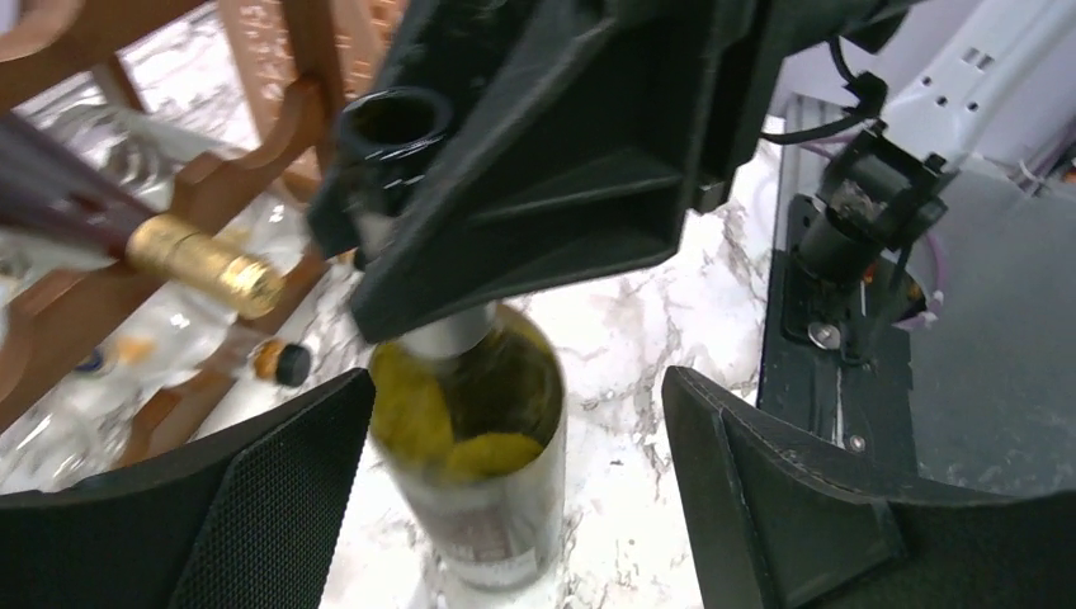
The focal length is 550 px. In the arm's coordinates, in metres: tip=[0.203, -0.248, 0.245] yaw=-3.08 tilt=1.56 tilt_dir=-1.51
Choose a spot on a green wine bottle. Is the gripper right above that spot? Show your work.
Green wine bottle: pixel (468, 405)
Going straight down, the gripper lands at: (509, 438)
Gap right in the image ~ -0.014 m
Gap up in the image ~ 0.005 m
Image right, in the arm's axes = (cos(yaw), sin(yaw)) = (cos(-3.08), sin(-3.08)) = (-0.998, -0.062)
Image up, in the arm's axes = (-sin(yaw), cos(yaw)) = (0.062, -0.998)
Move = gap right * image right + gap up * image up = -0.014 * (-0.998, -0.062) + 0.005 * (0.062, -0.998) = (0.014, -0.004) m
Goal = tip + move = (0.203, -0.248) + (0.014, -0.004) = (0.217, -0.252) m
Length of the move = sqrt(0.014**2 + (-0.004)**2) = 0.015 m
Lined up (within 0.02 m)? 0.015 < 0.02, so yes
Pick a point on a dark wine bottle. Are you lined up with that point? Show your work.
Dark wine bottle: pixel (61, 202)
Going straight down, the gripper lands at: (509, 438)
Gap right in the image ~ -0.215 m
Gap up in the image ~ 0.124 m
Image right, in the arm's axes = (cos(yaw), sin(yaw)) = (cos(-3.08), sin(-3.08)) = (-0.998, -0.062)
Image up, in the arm's axes = (-sin(yaw), cos(yaw)) = (0.062, -0.998)
Move = gap right * image right + gap up * image up = -0.215 * (-0.998, -0.062) + 0.124 * (0.062, -0.998) = (0.222, -0.110) m
Goal = tip + move = (0.203, -0.248) + (0.222, -0.110) = (0.425, -0.358) m
Length of the move = sqrt(0.222**2 + (-0.110)**2) = 0.248 m
Lined up (within 0.02 m)? 0.248 >= 0.02, so no
